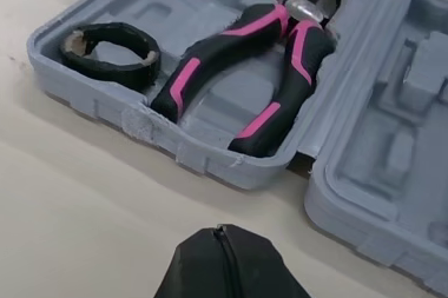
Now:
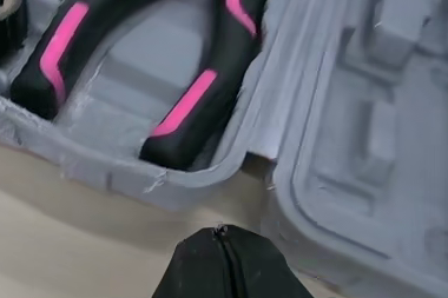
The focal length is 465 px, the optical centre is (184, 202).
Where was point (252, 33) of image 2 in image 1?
[309, 82]
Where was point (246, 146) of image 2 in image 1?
[297, 148]
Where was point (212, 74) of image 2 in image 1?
[277, 105]
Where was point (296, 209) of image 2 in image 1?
[327, 187]
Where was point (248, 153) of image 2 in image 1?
[297, 152]
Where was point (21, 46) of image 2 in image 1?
[153, 84]
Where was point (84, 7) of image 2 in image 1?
[197, 60]
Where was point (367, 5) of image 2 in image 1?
[400, 68]
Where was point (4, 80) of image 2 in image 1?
[146, 101]
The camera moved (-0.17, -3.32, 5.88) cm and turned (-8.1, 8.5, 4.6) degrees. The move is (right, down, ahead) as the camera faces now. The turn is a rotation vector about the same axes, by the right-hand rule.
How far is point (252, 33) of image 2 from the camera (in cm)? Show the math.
In image 1: (309, 82)
Lens distortion: small
With the camera's turn undone = (309, 82) rotated by (8.1, -8.5, -4.6) degrees = (229, 6)
Disparity in y = 6 - 33 = -27 px
Pixels from centre = 6 - 202 = -196 px
Depth = (focal length * move down - pixels from centre * move ahead) / disparity = (465 * (-3.32) - (-196) * 5.88) / (-27) = (-1543.8 - (-1152.48)) / (-27) = -391.32 / (-27) = 14.5 cm
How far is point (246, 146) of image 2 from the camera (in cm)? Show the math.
In image 1: (297, 148)
Lens distortion: small
With the camera's turn undone = (297, 148) rotated by (8.1, -8.5, -4.6) degrees = (221, 76)
Disparity in y = 76 - 146 = -70 px
Pixels from centre = 76 - 202 = -126 px
Depth = (focal length * move down - pixels from centre * move ahead) / disparity = (465 * (-3.32) - (-126) * 5.88) / (-70) = (-1543.8 - (-740.88)) / (-70) = -802.92 / (-70) = 11.5 cm
